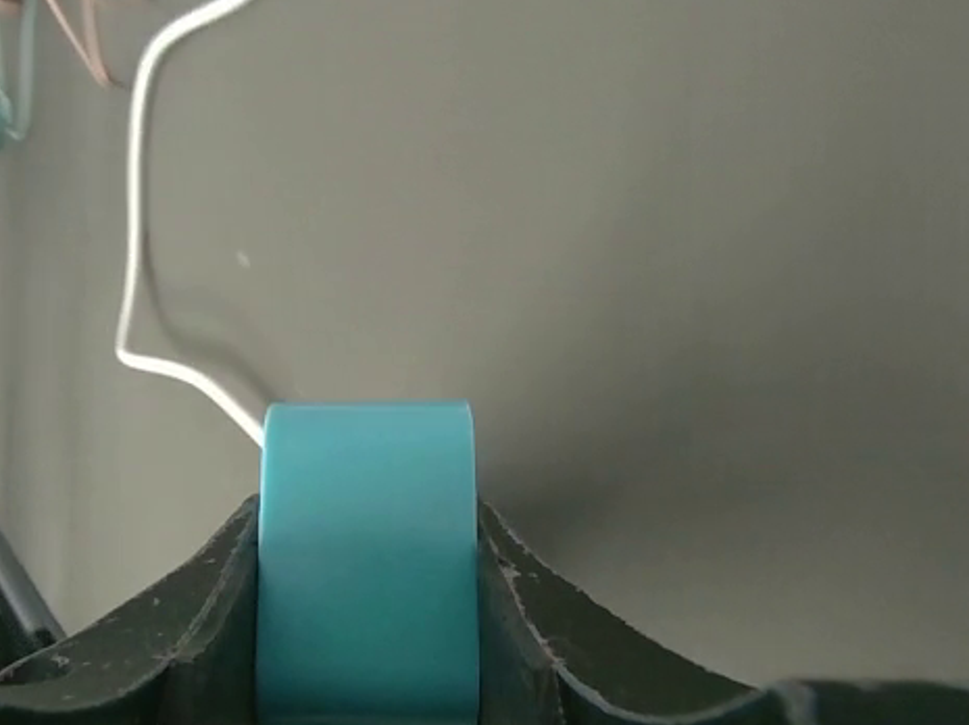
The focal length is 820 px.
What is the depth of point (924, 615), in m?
0.159
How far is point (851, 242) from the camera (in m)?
0.169
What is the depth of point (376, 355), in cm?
29.9
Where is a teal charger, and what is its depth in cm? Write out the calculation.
Location: (365, 532)
Opposite edges: (259, 567), (476, 567)
Size in the image = 476 − 259 = 217 px
Real size ≈ 3.1 cm
Distance = focal length × real size / size in the image = 820 × 3.1 / 217 = 11.7 cm
